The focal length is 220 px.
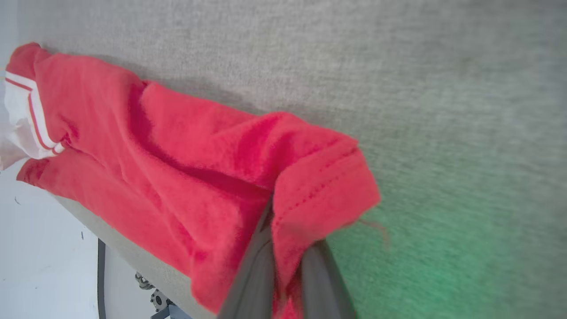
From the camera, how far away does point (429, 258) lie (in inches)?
3.45

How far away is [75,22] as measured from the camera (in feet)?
0.715

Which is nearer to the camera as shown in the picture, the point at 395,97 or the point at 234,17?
the point at 395,97

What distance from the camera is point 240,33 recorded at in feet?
0.387

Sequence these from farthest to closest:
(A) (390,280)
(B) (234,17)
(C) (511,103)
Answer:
(B) (234,17) > (A) (390,280) > (C) (511,103)

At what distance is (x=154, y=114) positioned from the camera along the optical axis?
124 mm

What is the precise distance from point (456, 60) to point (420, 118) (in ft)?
0.078

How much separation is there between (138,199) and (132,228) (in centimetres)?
2.7

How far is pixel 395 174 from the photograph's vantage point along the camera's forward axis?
0.090 meters

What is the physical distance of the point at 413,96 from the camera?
85mm

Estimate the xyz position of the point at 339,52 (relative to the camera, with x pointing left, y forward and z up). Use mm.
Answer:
(-25, 96, 47)

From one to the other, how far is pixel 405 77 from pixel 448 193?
0.048 meters

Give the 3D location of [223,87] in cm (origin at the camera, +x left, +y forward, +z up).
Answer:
(3.4, 12.5, 4.1)

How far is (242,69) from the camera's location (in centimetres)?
11.9

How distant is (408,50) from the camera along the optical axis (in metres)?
0.085

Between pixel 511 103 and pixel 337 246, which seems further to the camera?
pixel 337 246

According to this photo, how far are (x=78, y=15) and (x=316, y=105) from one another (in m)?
0.282

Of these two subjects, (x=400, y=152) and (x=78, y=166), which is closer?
(x=400, y=152)

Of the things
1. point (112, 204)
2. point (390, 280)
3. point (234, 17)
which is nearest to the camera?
point (390, 280)

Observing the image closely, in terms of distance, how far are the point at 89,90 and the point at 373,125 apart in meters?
0.209

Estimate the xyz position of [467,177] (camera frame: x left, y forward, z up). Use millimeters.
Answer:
(-69, 79, -7)

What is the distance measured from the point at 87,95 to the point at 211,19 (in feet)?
0.422

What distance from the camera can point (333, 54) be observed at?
9.7 cm
